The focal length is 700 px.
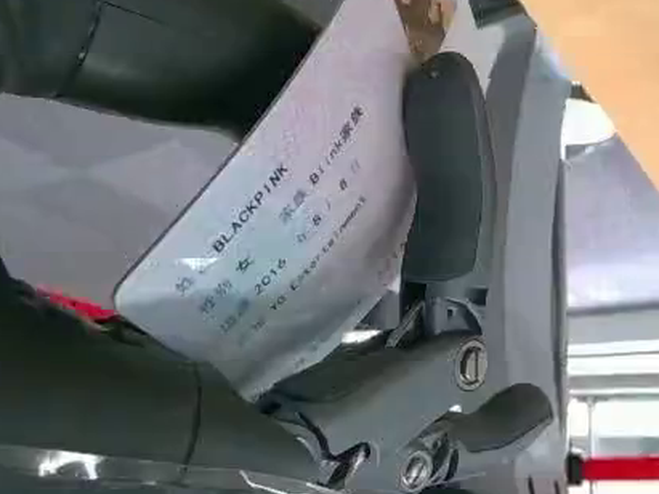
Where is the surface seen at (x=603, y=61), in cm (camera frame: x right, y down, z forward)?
(13.3, -9.0, 31.9)

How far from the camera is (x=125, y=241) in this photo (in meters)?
3.138

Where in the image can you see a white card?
(294, 199)

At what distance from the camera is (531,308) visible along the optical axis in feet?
4.195

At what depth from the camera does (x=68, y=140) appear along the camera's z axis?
2.283 m

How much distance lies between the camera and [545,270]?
1.353 m

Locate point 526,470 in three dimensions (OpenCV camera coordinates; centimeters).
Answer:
(32.5, 36.8, 112.5)

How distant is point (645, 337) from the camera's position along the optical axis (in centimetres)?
312.8

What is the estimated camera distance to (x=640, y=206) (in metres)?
2.174

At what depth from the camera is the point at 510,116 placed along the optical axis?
1304 millimetres

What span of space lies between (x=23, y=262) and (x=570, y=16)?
3.630 metres

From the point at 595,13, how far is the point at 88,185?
2.516 meters

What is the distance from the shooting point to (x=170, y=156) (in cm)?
230.5

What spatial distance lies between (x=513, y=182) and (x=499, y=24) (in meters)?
0.345
